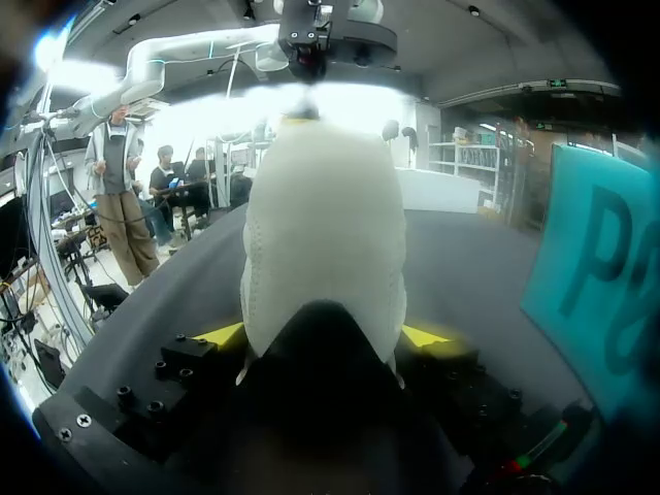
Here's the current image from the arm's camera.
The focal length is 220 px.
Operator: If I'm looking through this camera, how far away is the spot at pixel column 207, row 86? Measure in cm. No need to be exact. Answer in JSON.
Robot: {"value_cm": 283}
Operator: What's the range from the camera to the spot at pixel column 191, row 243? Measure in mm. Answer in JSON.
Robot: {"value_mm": 302}
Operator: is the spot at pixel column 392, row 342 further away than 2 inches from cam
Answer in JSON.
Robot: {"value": true}
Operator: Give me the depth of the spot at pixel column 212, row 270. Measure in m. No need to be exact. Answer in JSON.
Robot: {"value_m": 0.22}
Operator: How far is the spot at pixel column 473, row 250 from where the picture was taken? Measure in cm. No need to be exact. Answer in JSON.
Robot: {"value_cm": 27}
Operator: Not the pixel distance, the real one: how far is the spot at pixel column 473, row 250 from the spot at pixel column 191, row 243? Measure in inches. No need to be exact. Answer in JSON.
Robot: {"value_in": 17}
